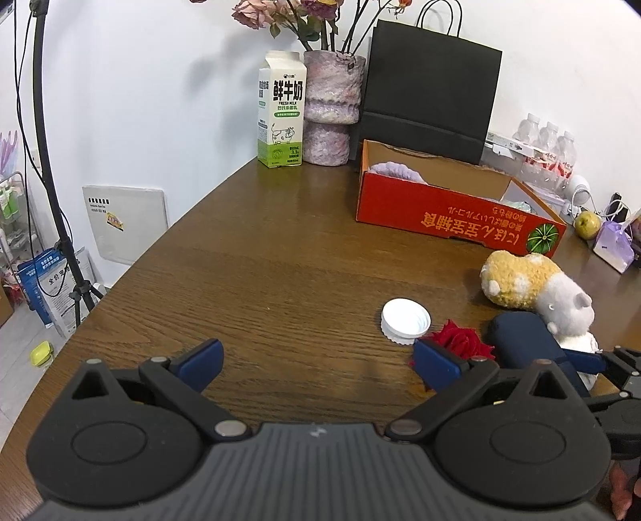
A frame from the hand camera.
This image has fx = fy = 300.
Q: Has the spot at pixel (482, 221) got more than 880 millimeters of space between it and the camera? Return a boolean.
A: false
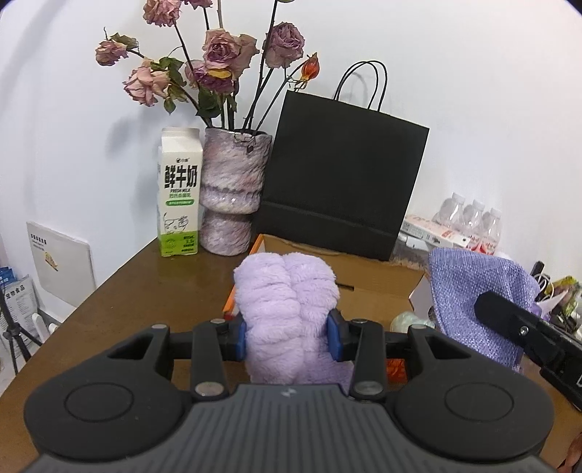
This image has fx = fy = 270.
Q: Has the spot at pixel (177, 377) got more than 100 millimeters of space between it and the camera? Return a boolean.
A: true
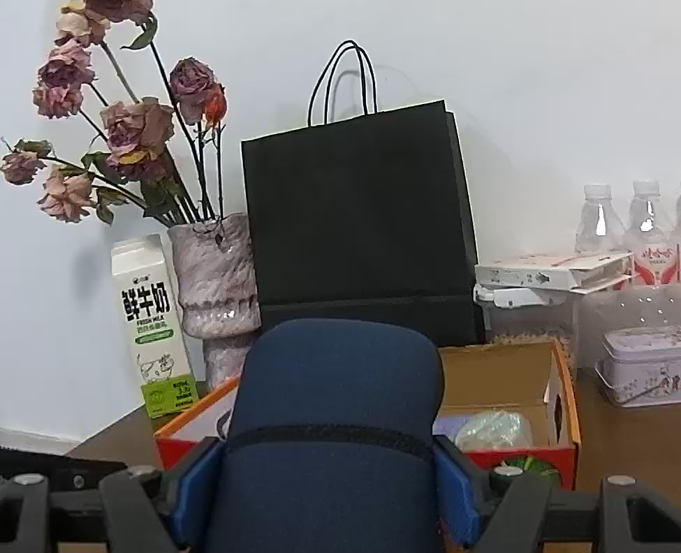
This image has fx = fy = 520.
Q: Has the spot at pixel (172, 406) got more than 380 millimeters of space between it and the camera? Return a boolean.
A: true
